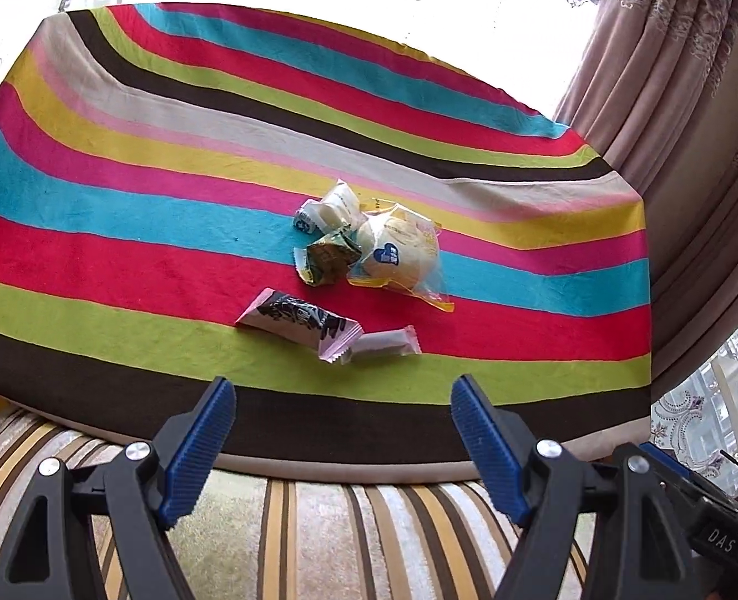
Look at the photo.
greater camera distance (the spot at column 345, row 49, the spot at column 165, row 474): spot at column 345, row 49
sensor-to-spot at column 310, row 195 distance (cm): 34.1
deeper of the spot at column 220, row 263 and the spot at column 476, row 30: spot at column 476, row 30
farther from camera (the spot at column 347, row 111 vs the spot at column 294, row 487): spot at column 347, row 111
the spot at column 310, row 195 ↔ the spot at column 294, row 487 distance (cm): 27.6
